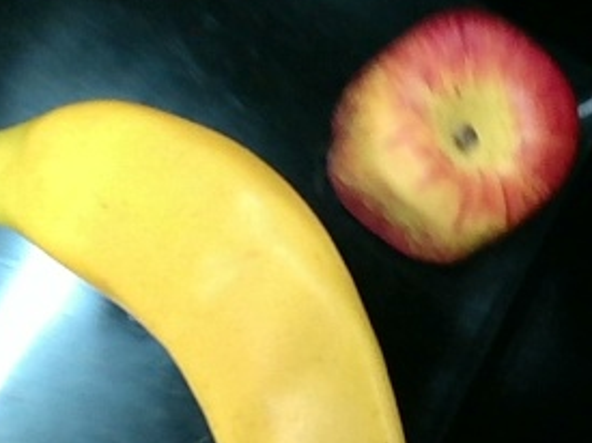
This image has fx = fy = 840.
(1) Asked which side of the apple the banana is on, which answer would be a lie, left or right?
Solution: right
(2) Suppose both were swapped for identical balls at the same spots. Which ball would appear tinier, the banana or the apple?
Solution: the apple
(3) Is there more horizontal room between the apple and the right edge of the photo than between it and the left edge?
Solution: no
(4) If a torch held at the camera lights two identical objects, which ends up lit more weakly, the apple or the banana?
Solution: the apple
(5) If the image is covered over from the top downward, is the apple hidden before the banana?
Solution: yes
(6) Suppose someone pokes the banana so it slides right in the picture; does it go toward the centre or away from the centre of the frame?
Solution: toward the centre
